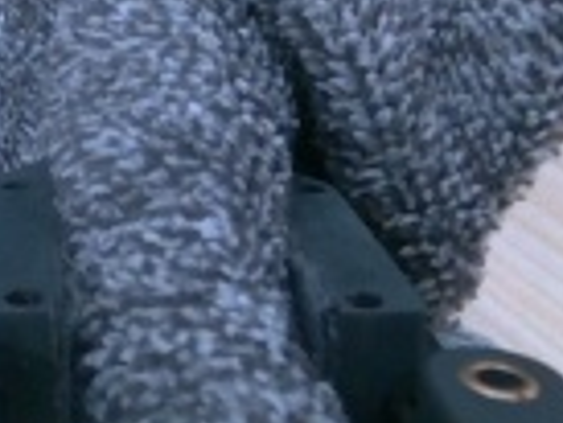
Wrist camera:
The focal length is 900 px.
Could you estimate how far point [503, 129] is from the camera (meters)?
Point [503, 129] sits about 0.108 meters away.
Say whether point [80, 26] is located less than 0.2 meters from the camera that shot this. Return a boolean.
true
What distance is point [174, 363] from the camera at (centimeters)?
7.4 centimeters, roughly.
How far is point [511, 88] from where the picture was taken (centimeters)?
Close to 10.7 centimeters.
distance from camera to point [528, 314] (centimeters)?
Somewhere near 21.7 centimeters.
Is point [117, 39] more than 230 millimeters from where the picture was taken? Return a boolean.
false
